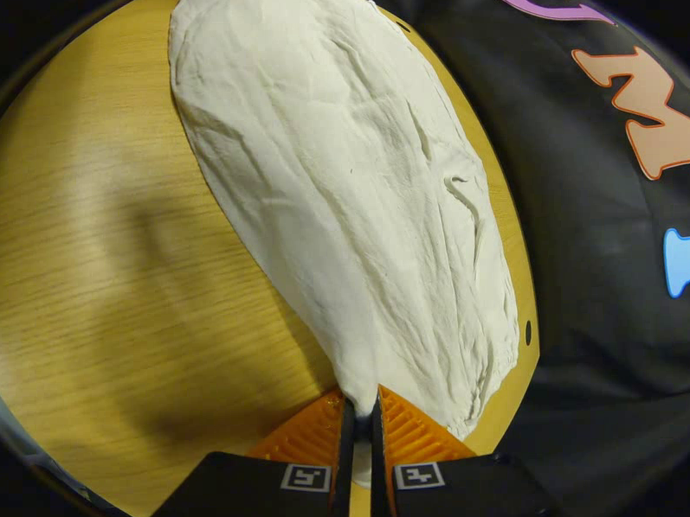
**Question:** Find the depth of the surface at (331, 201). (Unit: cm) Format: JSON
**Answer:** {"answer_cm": 14.0}

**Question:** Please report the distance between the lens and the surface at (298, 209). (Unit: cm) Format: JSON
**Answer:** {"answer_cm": 12.2}

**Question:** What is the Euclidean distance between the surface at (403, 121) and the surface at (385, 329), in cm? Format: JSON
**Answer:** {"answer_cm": 17.2}

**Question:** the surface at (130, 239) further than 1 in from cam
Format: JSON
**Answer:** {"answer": true}

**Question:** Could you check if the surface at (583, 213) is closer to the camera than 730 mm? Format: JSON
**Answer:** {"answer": true}

